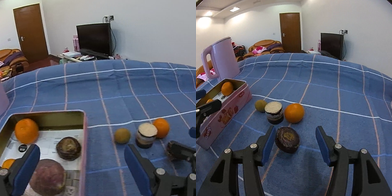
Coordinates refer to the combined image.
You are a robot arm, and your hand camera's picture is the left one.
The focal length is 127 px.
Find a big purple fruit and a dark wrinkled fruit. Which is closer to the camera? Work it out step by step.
Big purple fruit: at (48, 179), depth ≈ 12.2 cm
Dark wrinkled fruit: at (68, 148), depth ≈ 17.7 cm
Compare the depths: 12.2 < 17.7
Closer to the camera: big purple fruit
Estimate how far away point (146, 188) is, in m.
0.06
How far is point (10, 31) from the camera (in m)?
2.86
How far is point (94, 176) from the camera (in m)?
0.16
